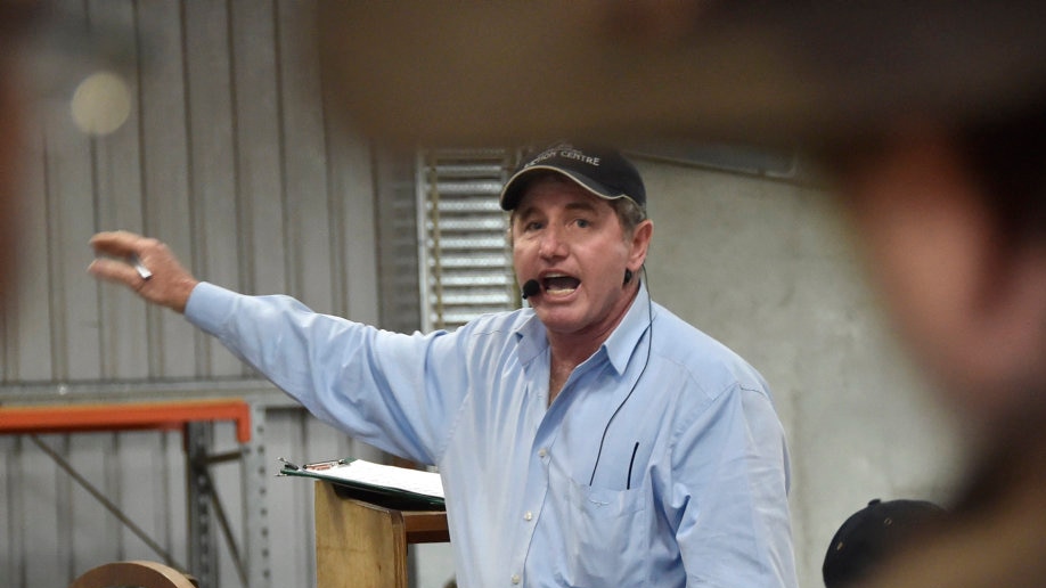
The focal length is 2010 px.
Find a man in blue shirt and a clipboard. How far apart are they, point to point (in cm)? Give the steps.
Man in blue shirt: pixel (557, 459), depth ~ 277.8 cm
Clipboard: pixel (376, 482), depth ~ 277.6 cm
Offset across the image ~ 25.3 cm
Depth offset = 277.8 - 277.6 = 0.2 cm
Distance = sqrt(offset across the image**2 + depth offset**2) = sqrt(25.3**2 + 0.2**2) = 25.3 cm
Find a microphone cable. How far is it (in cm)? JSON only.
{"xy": [629, 391], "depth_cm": 278.7}
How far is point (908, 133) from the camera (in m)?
1.162
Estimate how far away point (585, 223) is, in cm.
277.6
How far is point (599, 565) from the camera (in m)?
2.709
